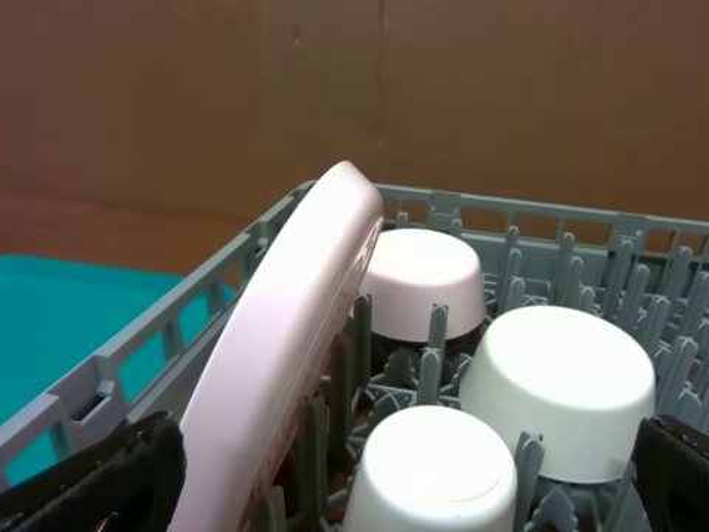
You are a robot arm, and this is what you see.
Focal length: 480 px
Would a 3 cm advance of the TCP along its approach vector fall short of the bowl at x=435, y=485? -> Yes
Move the end effector until it points at the bowl at x=435, y=485 — how far in each direction, sideways and vertical in centimetres? -> 0.8 cm right and 6.3 cm down
